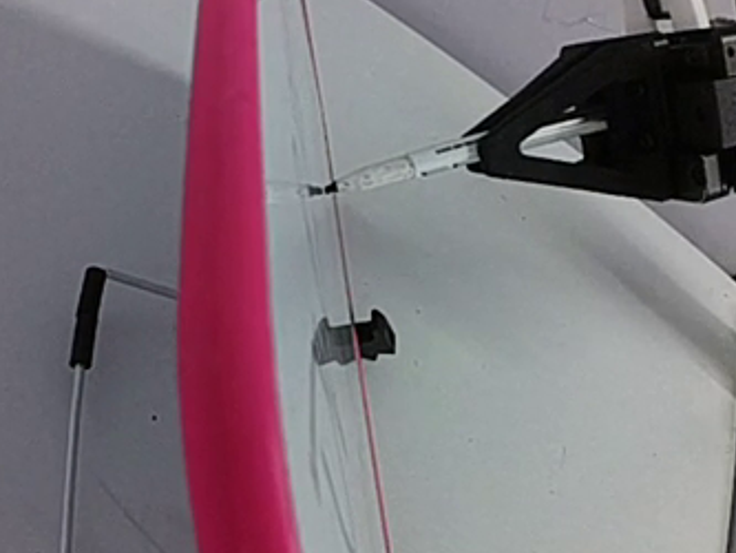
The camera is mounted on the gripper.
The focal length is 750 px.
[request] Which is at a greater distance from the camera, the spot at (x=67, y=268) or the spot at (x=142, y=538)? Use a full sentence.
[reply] When the spot at (x=67, y=268) and the spot at (x=142, y=538) are compared by camera distance, the farther is the spot at (x=67, y=268).
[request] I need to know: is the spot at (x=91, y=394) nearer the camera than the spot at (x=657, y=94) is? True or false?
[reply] False.
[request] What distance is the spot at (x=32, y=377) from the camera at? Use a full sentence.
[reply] In camera coordinates, the spot at (x=32, y=377) has a depth of 32.5 centimeters.
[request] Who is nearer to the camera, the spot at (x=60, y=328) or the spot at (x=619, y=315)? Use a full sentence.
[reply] Between the spot at (x=60, y=328) and the spot at (x=619, y=315), the lens is nearest to the spot at (x=60, y=328).
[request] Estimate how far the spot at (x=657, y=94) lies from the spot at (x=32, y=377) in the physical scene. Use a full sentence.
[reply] The actual distance between the spot at (x=32, y=377) and the spot at (x=657, y=94) is close to 29.9 centimeters.
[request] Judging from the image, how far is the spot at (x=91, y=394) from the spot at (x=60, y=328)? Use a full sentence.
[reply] The straight-line distance between the spot at (x=91, y=394) and the spot at (x=60, y=328) is 4.0 centimeters.
